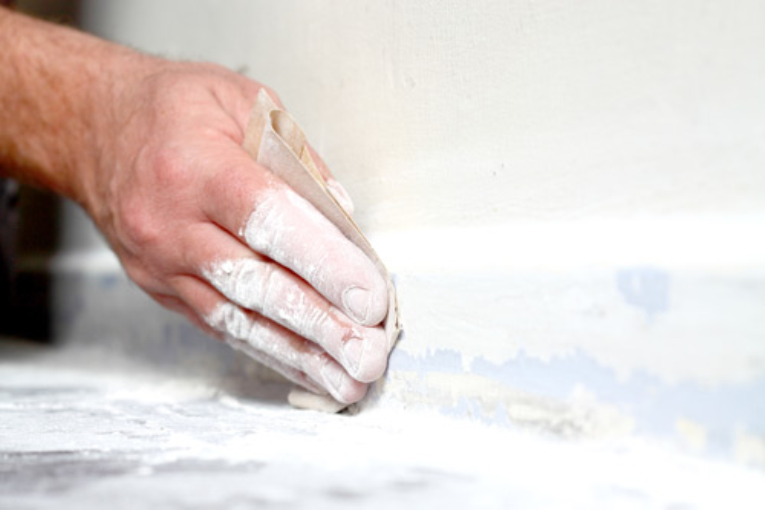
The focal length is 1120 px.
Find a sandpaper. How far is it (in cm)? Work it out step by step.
Position in the image: (308, 184)
Opposite edges: (262, 89), (341, 408)
Apparent span = √((341 - 262)² + (408 - 89)²) = 329 px
True span ≈ 10.5 cm
Distance from the camera = focal length × true span / apparent span = 1120 × 10.5 / 329 = 35.7 cm
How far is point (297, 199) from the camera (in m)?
0.354
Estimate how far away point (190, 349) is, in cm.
51.4
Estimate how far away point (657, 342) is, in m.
0.291
